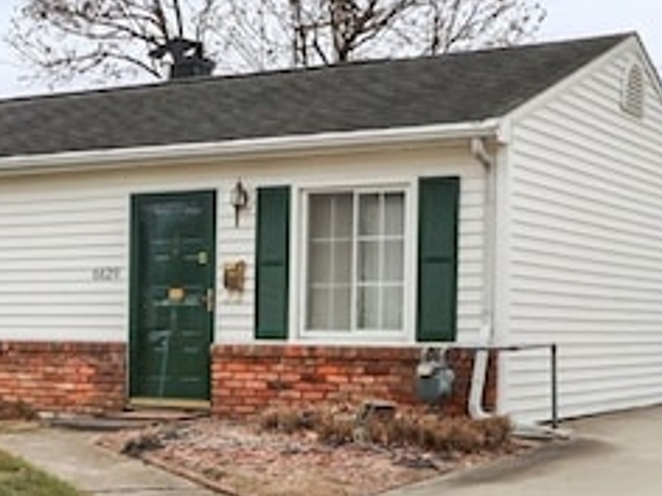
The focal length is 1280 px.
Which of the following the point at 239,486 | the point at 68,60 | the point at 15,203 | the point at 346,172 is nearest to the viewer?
the point at 239,486

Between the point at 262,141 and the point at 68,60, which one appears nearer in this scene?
the point at 262,141

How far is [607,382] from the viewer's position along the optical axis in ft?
43.9

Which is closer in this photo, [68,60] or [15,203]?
[15,203]

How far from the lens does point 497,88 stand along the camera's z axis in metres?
11.8

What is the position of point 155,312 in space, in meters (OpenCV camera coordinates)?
(-1.74, 0.64, 12.82)

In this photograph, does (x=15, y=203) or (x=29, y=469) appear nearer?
(x=29, y=469)

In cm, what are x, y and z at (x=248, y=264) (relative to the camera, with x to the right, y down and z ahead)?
(-78, 16, 1208)

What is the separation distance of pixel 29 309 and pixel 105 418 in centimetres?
175

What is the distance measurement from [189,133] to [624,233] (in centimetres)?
474

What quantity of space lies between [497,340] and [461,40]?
18307 mm

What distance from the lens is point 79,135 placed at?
13.7 m

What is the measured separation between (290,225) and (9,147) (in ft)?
12.7

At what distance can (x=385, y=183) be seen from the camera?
11414mm

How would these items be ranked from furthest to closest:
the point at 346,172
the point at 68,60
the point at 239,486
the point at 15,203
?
the point at 68,60 → the point at 15,203 → the point at 346,172 → the point at 239,486

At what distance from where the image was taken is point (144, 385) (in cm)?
1288

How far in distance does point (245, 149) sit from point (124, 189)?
171 cm

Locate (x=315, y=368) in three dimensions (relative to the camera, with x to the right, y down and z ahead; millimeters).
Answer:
(-139, 1083, 11607)

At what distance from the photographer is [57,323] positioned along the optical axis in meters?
13.4

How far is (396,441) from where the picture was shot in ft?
32.2

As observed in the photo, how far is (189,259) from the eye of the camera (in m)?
12.5

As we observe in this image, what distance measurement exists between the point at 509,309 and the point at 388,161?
1702 mm

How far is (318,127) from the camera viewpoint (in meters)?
11.8
